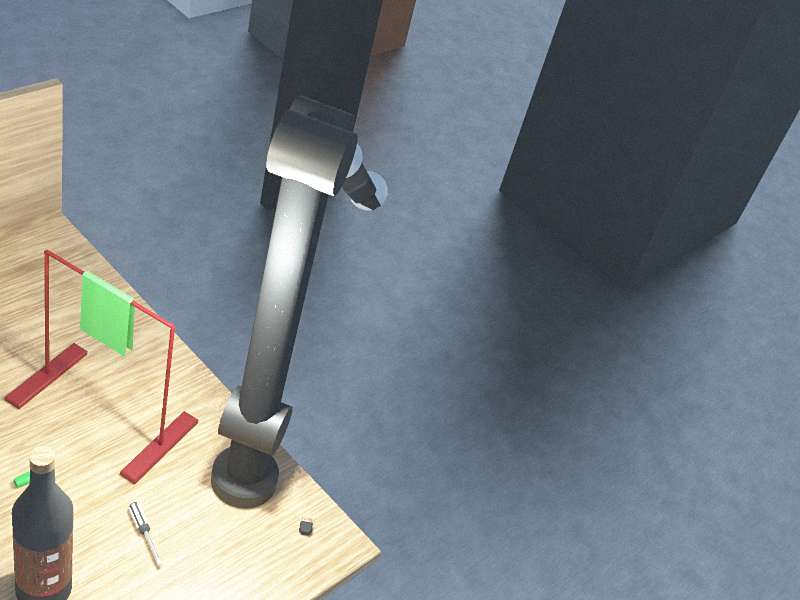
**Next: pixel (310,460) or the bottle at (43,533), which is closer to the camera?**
The bottle at (43,533)

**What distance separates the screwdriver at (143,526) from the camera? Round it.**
Approximately 1.6m

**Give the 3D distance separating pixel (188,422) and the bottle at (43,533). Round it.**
Approximately 0.4m

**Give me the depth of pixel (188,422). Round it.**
Approximately 1.8m

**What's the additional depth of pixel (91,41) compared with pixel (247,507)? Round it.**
Approximately 2.0m

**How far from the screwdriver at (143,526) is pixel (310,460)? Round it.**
Approximately 1.0m

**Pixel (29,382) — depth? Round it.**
Approximately 1.8m

